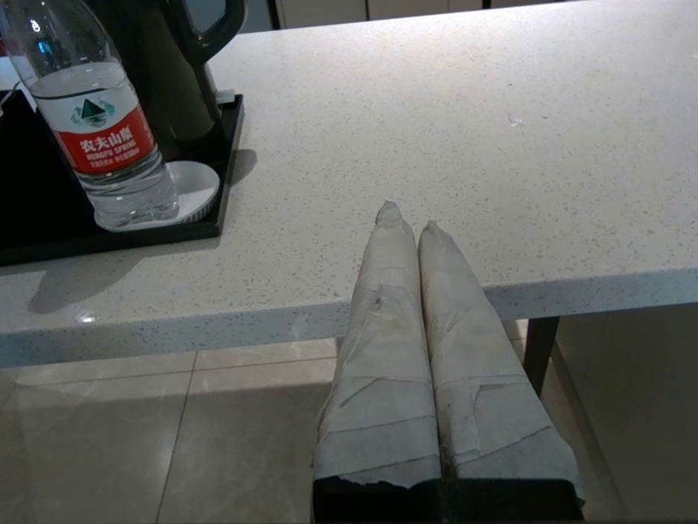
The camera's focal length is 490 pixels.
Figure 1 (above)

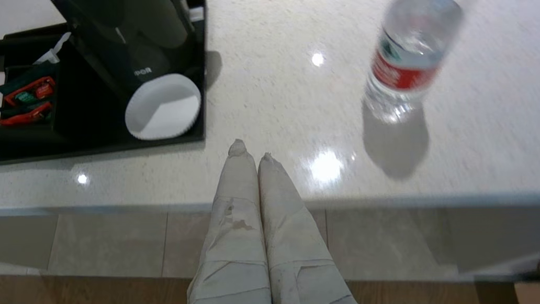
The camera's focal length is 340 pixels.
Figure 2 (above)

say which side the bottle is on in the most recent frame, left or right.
right
